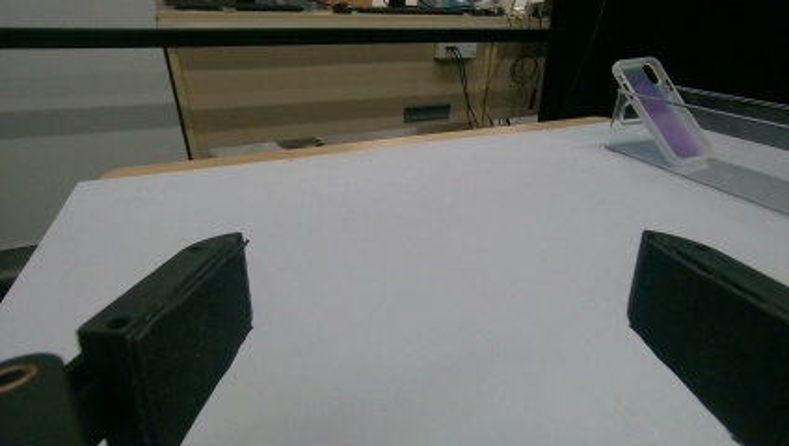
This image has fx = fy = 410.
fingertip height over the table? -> 3.7 inches
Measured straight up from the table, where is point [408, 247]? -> 0.0 inches
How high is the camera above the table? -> 6.1 inches
